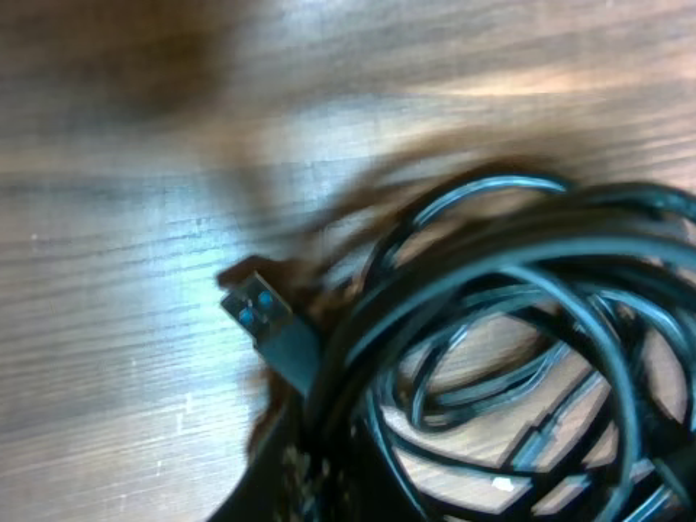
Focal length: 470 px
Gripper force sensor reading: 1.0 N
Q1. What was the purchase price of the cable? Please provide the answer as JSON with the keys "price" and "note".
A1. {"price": null, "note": "The price cannot be determined from the photo."}

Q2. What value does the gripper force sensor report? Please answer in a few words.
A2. 1.0 N

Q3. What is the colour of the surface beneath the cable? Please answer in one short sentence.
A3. The surface is brown.

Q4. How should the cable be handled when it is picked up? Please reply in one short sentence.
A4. Grasp the bundled loops together gently, without pulling on the connector.

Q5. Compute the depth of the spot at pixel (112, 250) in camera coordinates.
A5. 9.6 cm

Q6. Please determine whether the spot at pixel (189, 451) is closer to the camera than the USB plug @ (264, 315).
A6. Nope

